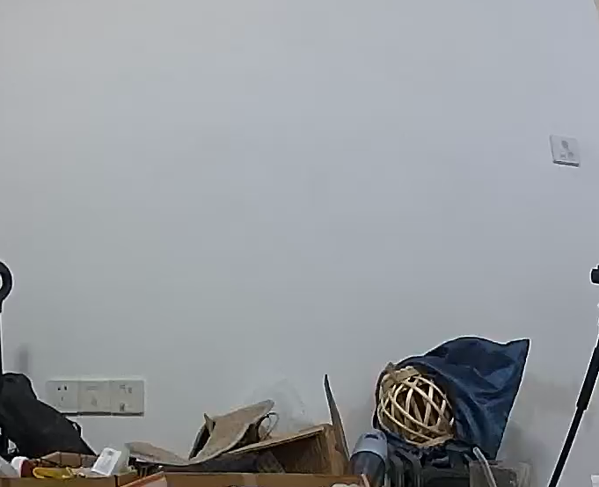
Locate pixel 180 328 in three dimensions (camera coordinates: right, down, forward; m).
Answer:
(-0.296, 0.210, 1.611)

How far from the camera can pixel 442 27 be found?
186.3 centimetres

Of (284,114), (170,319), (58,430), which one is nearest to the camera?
(58,430)

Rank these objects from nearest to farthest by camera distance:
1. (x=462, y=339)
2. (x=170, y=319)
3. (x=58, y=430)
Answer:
(x=58, y=430) → (x=462, y=339) → (x=170, y=319)

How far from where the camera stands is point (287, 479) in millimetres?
987

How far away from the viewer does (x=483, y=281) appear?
1.673 metres

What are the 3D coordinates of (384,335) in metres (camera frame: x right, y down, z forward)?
(0.214, 0.224, 1.625)

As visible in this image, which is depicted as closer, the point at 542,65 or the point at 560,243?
the point at 560,243

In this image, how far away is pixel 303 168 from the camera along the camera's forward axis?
68.07 inches

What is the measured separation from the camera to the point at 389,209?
1.710 meters

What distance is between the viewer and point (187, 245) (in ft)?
5.460

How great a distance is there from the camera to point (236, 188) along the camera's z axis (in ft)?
5.601

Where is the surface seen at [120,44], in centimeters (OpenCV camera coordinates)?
(-48.5, -60.2, 180.6)

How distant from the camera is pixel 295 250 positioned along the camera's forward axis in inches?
65.79

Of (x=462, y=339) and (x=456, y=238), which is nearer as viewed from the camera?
(x=462, y=339)

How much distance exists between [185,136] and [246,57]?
297 mm

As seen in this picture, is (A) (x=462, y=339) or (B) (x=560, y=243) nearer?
(A) (x=462, y=339)

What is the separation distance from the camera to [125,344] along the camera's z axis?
1596 millimetres

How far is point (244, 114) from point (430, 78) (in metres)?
0.534

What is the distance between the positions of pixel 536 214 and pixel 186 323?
38.79 inches

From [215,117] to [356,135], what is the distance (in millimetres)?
377

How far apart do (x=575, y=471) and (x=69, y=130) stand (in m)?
1.638

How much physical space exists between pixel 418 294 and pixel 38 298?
3.213ft
